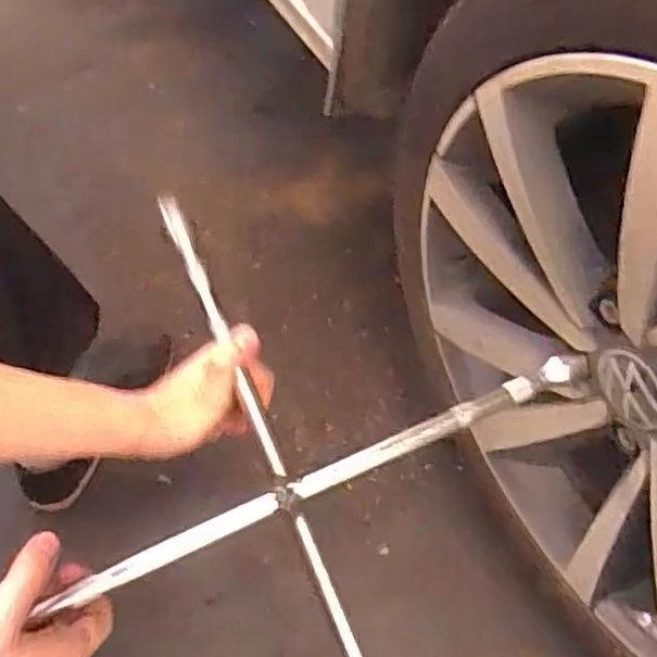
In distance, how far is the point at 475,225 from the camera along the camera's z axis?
22.03 inches

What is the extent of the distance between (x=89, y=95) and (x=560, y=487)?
3.403 feet

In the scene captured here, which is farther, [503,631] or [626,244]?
[503,631]

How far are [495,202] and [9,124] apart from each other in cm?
101.1

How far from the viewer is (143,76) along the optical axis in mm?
1240

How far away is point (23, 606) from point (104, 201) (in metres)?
0.718

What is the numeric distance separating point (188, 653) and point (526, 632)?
36.3 centimetres

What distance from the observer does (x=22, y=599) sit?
1.273 ft

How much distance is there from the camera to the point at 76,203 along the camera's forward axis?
0.980m

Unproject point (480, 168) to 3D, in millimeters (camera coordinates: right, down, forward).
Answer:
(116, -127, 524)

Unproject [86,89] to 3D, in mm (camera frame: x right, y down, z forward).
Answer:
(-451, -447, 1209)

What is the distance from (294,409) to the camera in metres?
1.054

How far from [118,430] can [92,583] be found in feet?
0.321

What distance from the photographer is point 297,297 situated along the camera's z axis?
110.3 cm

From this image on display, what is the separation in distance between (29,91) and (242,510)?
1073mm

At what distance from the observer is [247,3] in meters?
1.307

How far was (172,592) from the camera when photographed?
2.544ft

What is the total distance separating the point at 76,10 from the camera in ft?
4.431

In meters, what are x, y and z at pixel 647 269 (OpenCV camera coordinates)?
(0.193, -0.039, 0.422)
